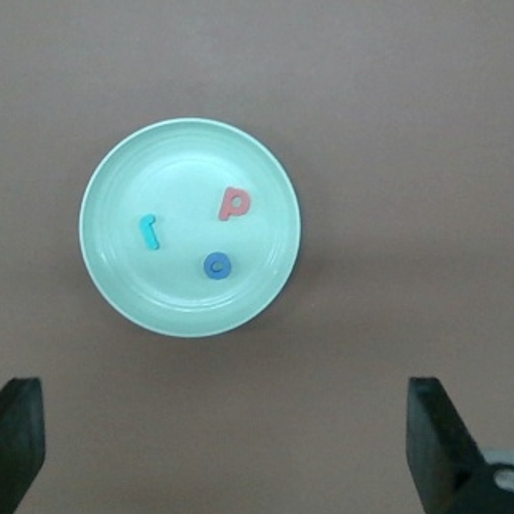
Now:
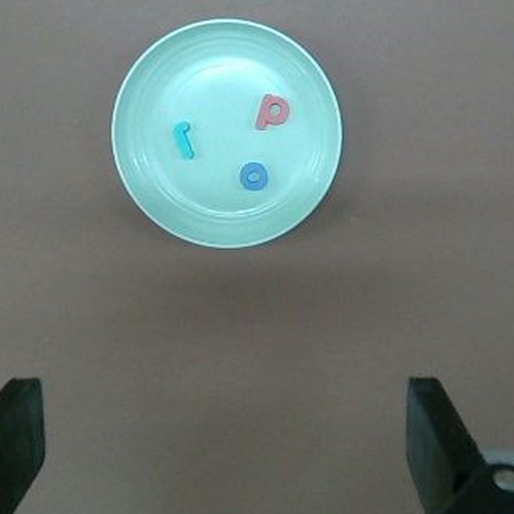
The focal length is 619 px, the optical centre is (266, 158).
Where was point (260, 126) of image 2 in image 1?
[222, 217]
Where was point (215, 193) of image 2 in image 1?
[180, 283]
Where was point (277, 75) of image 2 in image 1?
[238, 169]
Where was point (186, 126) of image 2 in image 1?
[152, 218]
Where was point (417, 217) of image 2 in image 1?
[376, 301]
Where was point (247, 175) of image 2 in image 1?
[211, 265]
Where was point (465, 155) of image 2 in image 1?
[419, 241]
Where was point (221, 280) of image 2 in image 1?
[187, 369]
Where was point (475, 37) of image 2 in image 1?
[422, 130]
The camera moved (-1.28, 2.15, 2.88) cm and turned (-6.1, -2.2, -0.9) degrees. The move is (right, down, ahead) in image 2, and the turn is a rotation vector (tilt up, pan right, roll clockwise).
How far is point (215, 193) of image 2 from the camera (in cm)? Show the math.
Match in image 1: (180, 283)
Lens distortion: small
With the camera's turn undone = (180, 283) rotated by (6.1, 2.2, 0.9) degrees = (204, 214)
Disparity in y = 214 - 193 = 21 px
Pixels from centre = 214 - 158 = 56 px
Depth = (focal length × move down - pixels from centre × move ahead) / disparity = (619 × 2.15 - 56 × 2.88) / 21 = (1330.85 - 161.28) / 21 = 1169.57 / 21 = 55.7 cm
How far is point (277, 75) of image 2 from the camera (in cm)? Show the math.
Match in image 1: (238, 169)
Lens distortion: small
With the camera's turn undone = (238, 169) rotated by (6.1, 2.2, 0.9) degrees = (262, 103)
Disparity in y = 103 - 75 = 28 px
Pixels from centre = 103 - 158 = -55 px
Depth = (focal length × move down - pixels from centre × move ahead) / disparity = (619 × 2.15 - (-55) × 2.88) / 28 = (1330.85 - (-158.4)) / 28 = 1489.25 / 28 = 53.2 cm
